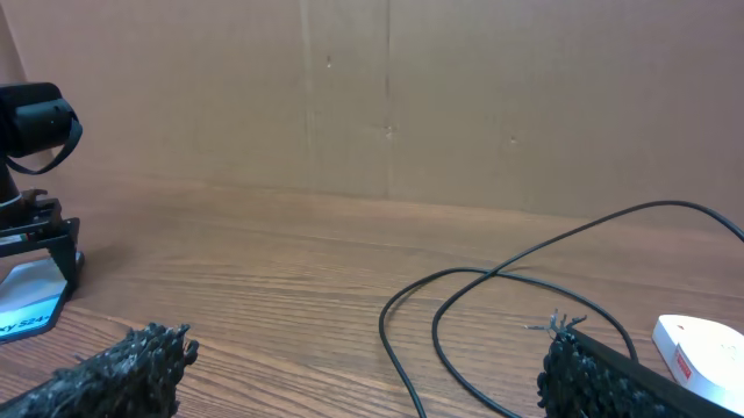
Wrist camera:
- end effector lateral offset to the white adapter: 27cm to the right
- remaining stroke from the gripper tips to the white adapter: 16cm
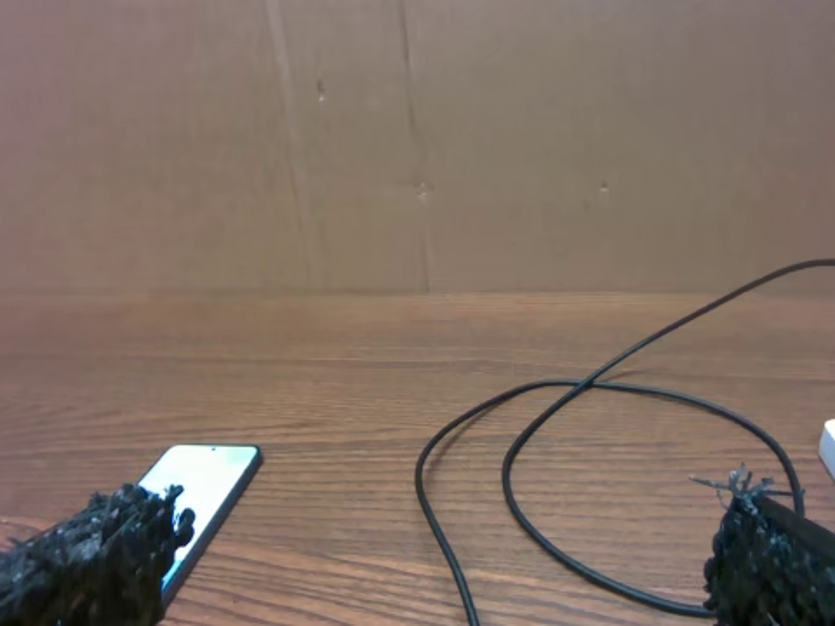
- end effector lateral offset to the phone: 16cm to the left
- remaining stroke from the gripper tips to the phone: 24cm
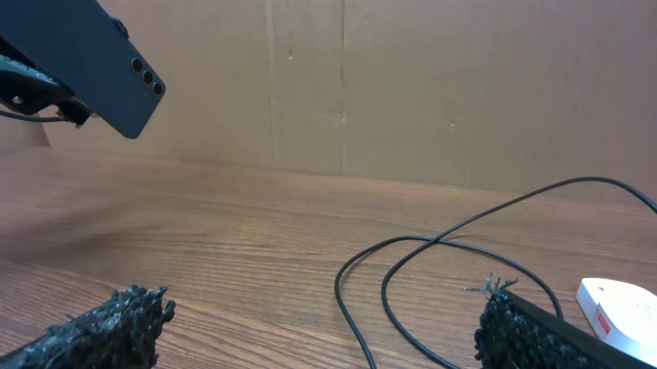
- end effector lateral offset to the white adapter: 27cm to the right
- remaining stroke from the gripper tips to the white adapter: 16cm
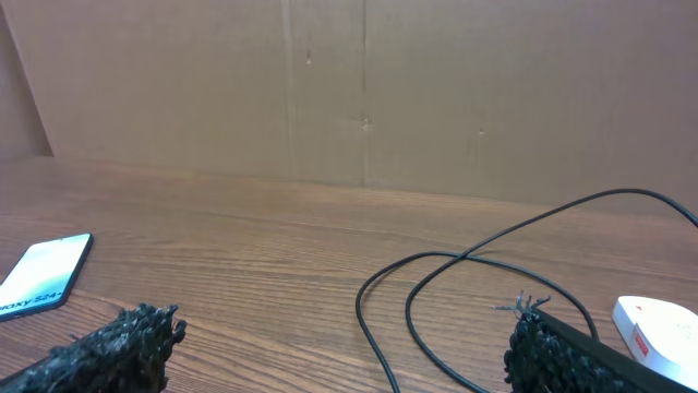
- end effector lateral offset to the white adapter: 27cm to the right
- remaining stroke from the gripper tips to the white adapter: 16cm
